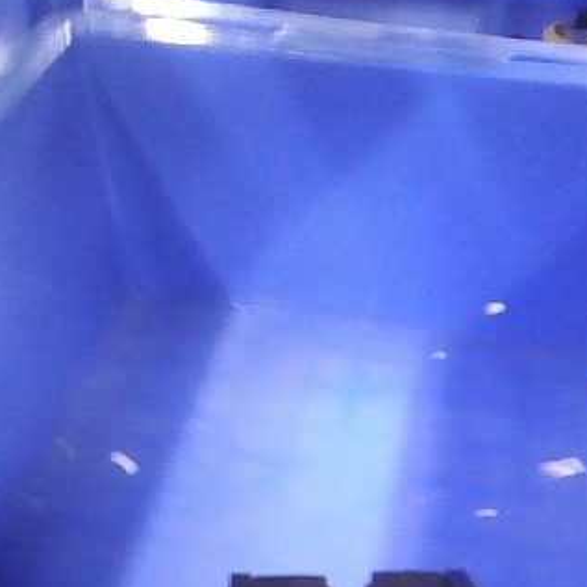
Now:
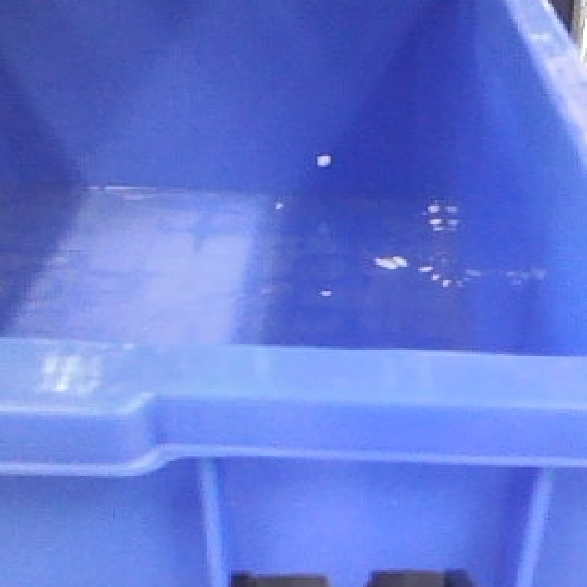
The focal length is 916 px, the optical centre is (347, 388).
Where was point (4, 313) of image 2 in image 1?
[140, 512]
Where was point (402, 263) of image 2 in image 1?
[579, 469]
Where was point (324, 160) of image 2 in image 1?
[497, 307]
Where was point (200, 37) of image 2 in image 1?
[373, 178]
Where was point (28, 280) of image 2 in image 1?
[167, 457]
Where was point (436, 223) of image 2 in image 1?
out of view
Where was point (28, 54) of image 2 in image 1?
[181, 177]
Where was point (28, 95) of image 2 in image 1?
[177, 215]
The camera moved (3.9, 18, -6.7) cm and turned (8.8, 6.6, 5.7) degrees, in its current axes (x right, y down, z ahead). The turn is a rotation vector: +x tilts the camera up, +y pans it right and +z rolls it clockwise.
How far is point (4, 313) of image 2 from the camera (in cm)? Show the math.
Match in image 1: (140, 512)
Lens distortion: small
Without the rotation = (140, 512) rotated by (-8.8, -6.6, -5.7) degrees = (38, 693)
Shift in y = 693 - 313 = 380 px
Pixels from centre = 693 - 388 = 305 px
Depth = (focal length * move down - pixels from centre * move ahead) / shift = (916 * 18 - 305 * (-6.7)) / 380 = (16488 - (-2043.5)) / 380 = 18531.5 / 380 = 48.8 cm
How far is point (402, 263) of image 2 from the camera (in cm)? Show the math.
Match in image 1: (579, 469)
Lens distortion: small
Without the rotation = (579, 469) rotated by (-8.8, -6.6, -5.7) degrees = (487, 592)
Shift in y = 592 - 263 = 329 px
Pixels from centre = 592 - 388 = 204 px
Depth = (focal length * move down - pixels from centre * move ahead) / shift = (916 * 18 - 204 * (-6.7)) / 329 = (16488 - (-1366.8)) / 329 = 17854.8 / 329 = 54.3 cm
